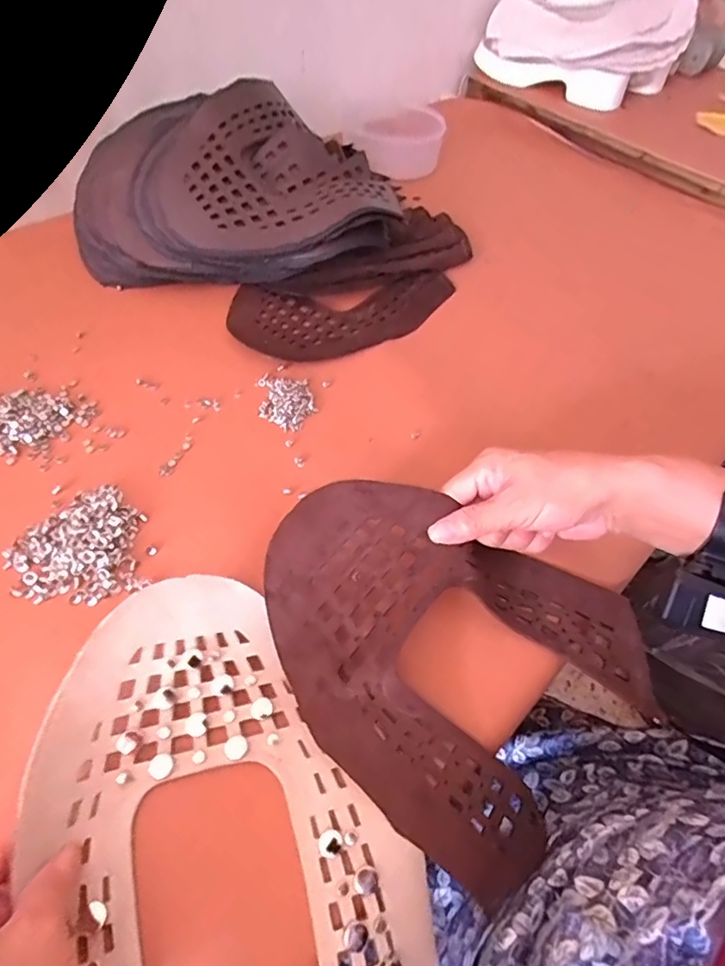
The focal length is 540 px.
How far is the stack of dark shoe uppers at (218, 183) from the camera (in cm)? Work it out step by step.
Edges: (77, 248), (364, 153)
True size ≈ 30.1 cm
Size in pixels = √((364 − 77)² + (248 − 153)²) = 302 px
Depth = focal length × true size ÷ size in pixels = 540 × 30.1 ÷ 302 = 53.8 cm
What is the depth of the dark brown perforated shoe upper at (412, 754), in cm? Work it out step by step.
Edges: (264, 574), (544, 826)
True size ≈ 23.6 cm
Size in pixels = √((544 − 264)² + (826 − 574)²) = 377 px
Depth = focal length × true size ÷ size in pixels = 540 × 23.6 ÷ 377 = 33.8 cm
